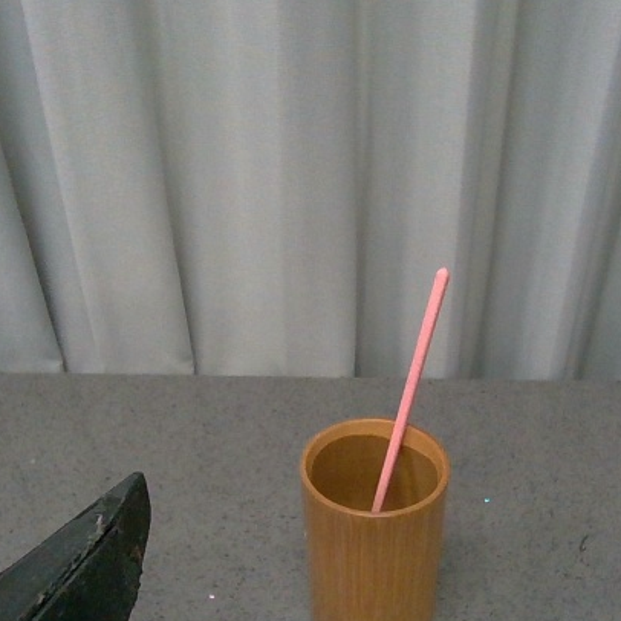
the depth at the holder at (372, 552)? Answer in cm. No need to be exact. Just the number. 32
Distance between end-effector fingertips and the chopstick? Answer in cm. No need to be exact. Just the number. 26
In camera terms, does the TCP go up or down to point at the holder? down
